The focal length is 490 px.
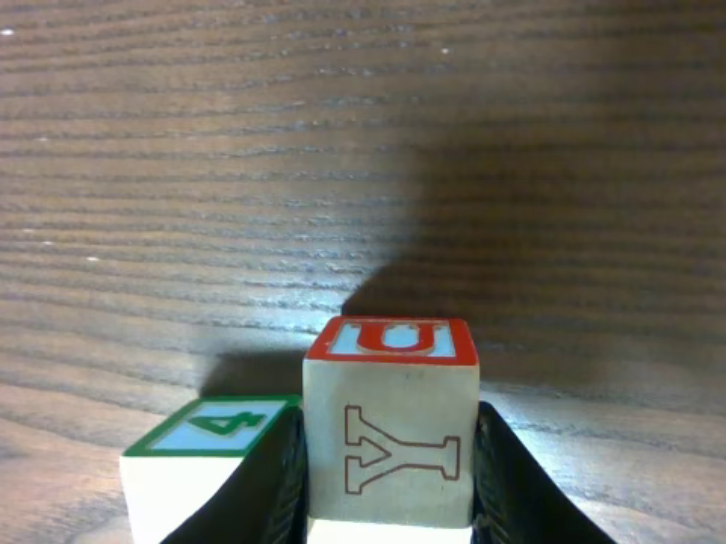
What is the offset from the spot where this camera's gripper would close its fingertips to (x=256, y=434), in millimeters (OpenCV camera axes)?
(-26, 0, 10)

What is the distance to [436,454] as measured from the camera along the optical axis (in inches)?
3.35

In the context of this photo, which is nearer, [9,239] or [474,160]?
[474,160]

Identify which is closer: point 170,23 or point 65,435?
point 170,23

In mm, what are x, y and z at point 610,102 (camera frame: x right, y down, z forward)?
(49, -34, 94)

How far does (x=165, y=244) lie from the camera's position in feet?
0.40

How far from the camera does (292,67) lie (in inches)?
4.23

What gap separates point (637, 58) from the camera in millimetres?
92

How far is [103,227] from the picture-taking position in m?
0.12

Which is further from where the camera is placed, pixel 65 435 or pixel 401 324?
pixel 65 435

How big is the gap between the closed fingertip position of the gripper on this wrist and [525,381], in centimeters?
3.6

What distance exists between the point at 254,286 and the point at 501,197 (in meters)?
0.06

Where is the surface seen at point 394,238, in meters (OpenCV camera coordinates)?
(0.007, -0.007, 0.109)

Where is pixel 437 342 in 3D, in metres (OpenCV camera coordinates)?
(0.014, 0.013, 0.093)

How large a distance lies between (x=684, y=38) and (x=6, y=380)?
0.18 meters

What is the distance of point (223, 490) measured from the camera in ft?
0.21

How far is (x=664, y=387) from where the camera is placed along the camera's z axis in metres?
0.10

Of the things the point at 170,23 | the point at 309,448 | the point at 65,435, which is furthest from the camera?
the point at 65,435

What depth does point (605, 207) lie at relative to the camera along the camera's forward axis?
0.321 feet

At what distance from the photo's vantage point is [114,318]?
0.421 feet

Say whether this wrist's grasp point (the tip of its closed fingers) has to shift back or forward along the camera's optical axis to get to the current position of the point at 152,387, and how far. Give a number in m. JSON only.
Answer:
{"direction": "forward", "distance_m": 0.034}

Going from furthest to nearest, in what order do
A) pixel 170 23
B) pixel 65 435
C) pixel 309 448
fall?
pixel 65 435 > pixel 170 23 > pixel 309 448

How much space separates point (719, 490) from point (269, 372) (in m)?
0.10

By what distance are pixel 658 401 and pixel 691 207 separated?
0.04 m

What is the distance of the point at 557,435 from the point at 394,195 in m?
0.07

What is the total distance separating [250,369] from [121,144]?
0.06 metres

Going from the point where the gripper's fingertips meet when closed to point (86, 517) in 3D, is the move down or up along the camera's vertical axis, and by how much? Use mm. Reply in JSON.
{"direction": "down", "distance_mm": 35}
